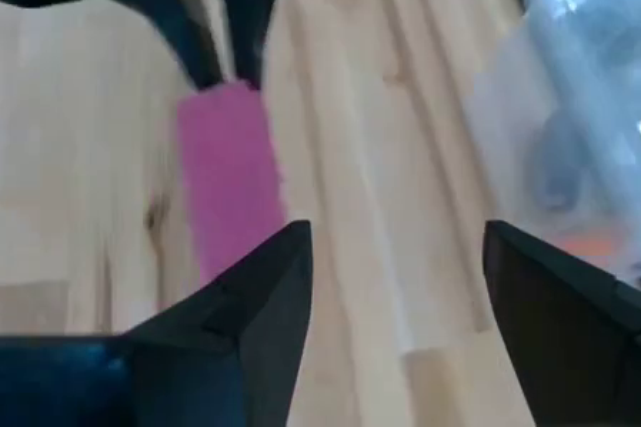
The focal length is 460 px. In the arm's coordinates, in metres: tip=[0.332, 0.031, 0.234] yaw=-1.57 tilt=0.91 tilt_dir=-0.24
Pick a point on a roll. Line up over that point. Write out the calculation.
Roll: pixel (231, 177)
Spot straight below the gripper: (268, 365)
Error right in the picture ≈ -0.041 m
Error up in the picture ≈ 0.051 m
Picture right, in the arm's axes = (cos(yaw), sin(yaw)) = (cos(-1.57), sin(-1.57)) = (0.001, -1.000)
Picture up, in the arm's axes = (-sin(yaw), cos(yaw)) = (1.000, 0.001)
Move = error right · picture right + error up · picture up = -0.041 · (0.001, -1.000) + 0.051 · (1.000, 0.001) = (0.051, 0.041) m
New position = tip + move = (0.332, 0.031) + (0.051, 0.041) = (0.383, 0.072) m
Distance to move = √(0.051² + 0.041²) = 0.065 m
Already lined up (within 0.02 m)? 0.065 ≥ 0.02, so no
